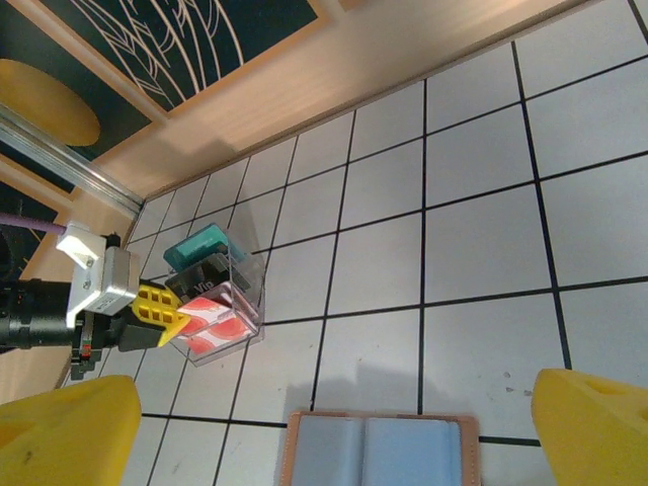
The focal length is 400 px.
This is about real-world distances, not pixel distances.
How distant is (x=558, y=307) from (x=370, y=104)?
35.6 centimetres

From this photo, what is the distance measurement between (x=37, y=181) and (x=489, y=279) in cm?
80.6

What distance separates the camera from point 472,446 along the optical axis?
0.847 feet

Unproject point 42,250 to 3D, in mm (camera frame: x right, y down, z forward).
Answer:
(-516, 6, 725)

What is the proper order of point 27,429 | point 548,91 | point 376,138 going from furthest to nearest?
point 376,138, point 548,91, point 27,429

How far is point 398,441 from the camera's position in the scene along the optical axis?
28.2cm

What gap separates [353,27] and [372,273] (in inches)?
12.25

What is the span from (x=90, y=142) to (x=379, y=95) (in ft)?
1.81

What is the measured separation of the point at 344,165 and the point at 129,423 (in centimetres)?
43.4

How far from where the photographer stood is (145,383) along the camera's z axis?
50.6 centimetres

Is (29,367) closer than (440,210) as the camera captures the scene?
No

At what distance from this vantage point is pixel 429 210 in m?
0.38

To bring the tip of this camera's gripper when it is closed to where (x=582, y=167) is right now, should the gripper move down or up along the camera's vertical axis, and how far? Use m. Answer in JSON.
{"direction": "up", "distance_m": 0.097}

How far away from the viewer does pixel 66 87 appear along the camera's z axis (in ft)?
2.09

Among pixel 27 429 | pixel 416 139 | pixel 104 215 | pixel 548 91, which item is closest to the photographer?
pixel 27 429

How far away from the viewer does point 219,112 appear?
0.63 m

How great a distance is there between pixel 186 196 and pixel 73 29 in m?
0.29

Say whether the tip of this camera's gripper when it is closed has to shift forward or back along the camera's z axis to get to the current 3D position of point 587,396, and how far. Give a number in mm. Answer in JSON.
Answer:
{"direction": "back", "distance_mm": 19}

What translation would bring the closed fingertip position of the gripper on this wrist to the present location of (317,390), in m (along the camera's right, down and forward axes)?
(-0.008, 0.092, 0.260)

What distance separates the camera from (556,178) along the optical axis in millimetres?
322

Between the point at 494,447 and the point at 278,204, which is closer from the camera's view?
the point at 494,447

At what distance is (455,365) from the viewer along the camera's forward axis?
295 mm

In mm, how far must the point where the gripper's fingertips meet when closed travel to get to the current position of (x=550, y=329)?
234

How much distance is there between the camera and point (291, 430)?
13.40 inches

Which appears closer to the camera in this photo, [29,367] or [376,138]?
[376,138]

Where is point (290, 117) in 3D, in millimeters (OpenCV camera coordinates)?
(-52, -201, 620)

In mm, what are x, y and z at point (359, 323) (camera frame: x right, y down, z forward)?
(33, 69, 363)
